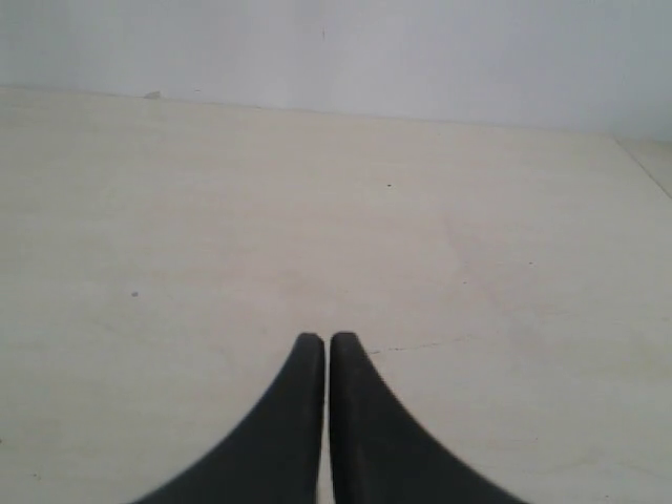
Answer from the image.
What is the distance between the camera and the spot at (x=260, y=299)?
35.9 centimeters
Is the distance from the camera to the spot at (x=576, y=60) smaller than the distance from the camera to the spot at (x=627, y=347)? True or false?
false
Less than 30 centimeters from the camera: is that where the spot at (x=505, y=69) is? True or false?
false
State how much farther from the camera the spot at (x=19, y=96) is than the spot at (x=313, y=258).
22.6 centimeters
